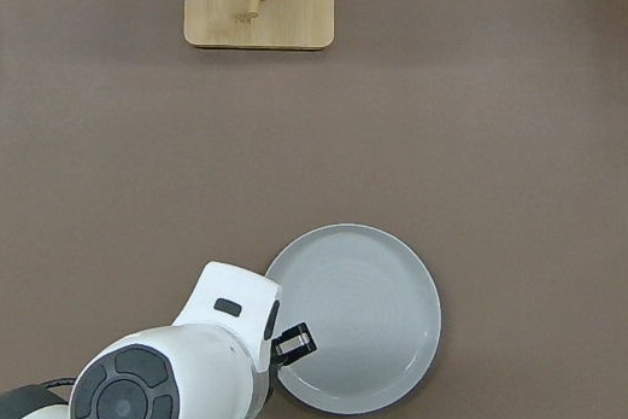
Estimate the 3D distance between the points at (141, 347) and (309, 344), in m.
0.258
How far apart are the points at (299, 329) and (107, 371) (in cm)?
27.2
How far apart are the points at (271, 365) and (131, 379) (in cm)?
20.9
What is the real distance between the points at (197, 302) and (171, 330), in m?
0.092
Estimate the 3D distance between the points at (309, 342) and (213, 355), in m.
0.201
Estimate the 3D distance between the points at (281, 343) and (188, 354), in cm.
22.8
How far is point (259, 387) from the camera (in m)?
0.628
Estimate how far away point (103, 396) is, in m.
0.501
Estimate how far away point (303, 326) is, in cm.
74.8
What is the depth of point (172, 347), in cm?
52.5
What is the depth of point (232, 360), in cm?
59.4
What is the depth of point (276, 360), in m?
0.708
